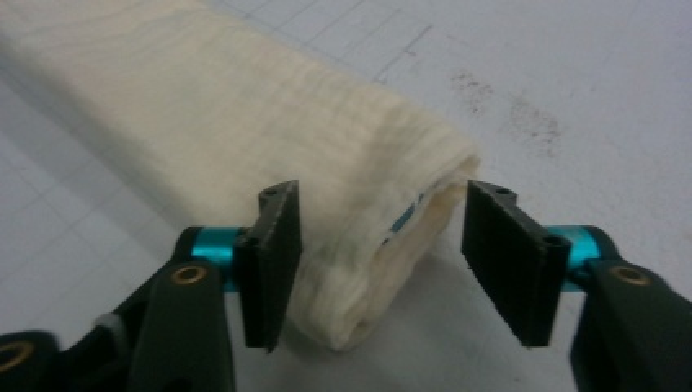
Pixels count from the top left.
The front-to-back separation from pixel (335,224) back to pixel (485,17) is 3.2 inches.
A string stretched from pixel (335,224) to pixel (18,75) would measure 6.6 inches.
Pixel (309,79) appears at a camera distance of 4.4 inches.
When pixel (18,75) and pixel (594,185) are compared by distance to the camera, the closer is pixel (594,185).
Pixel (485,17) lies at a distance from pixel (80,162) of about 7.4 inches.
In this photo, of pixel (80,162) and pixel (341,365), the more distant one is pixel (80,162).
